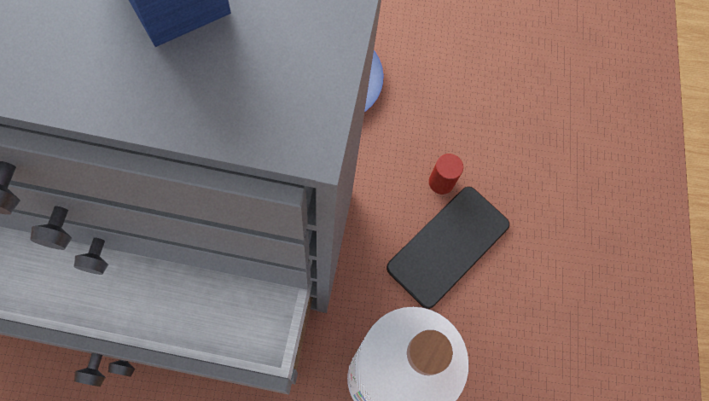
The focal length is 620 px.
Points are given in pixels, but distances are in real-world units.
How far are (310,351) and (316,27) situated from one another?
0.46m

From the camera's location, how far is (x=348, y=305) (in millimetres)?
746

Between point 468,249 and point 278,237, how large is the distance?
0.40m

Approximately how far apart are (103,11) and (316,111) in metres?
0.14

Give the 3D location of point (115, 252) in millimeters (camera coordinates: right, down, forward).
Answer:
(-251, 54, 652)

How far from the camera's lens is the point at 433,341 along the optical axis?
16.89 inches

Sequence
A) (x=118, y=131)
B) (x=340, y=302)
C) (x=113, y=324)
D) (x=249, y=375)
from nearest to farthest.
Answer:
(x=118, y=131) → (x=249, y=375) → (x=113, y=324) → (x=340, y=302)

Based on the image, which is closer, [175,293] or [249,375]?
[249,375]

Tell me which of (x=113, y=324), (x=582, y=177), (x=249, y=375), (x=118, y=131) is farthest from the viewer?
(x=582, y=177)

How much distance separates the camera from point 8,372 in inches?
27.54

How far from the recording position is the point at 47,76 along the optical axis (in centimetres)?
34.6

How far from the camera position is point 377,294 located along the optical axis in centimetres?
75.2

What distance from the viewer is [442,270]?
758 millimetres

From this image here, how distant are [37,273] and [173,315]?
149 mm

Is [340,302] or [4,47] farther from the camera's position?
[340,302]

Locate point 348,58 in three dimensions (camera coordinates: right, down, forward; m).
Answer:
(-0.003, -0.082, 0.360)

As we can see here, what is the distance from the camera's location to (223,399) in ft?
2.31

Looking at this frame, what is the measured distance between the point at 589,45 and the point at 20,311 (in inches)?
31.32

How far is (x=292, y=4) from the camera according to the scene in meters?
0.37

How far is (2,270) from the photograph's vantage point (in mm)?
639

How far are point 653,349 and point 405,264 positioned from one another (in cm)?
31.5

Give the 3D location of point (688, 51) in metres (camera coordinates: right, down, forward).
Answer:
(0.965, -0.430, 1.791)
